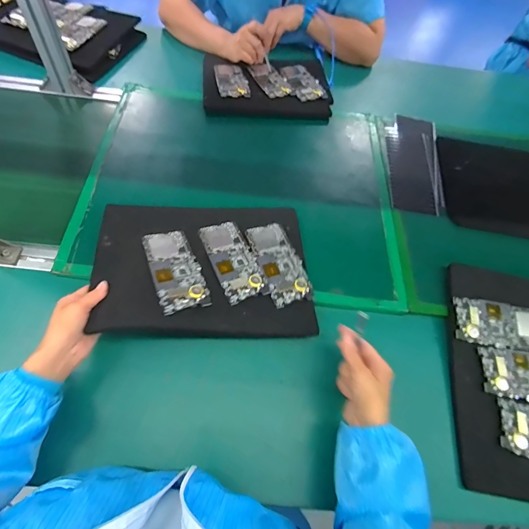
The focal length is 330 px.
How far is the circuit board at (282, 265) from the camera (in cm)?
56.1
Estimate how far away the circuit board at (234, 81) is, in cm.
79.6
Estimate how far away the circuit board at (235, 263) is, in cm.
54.8
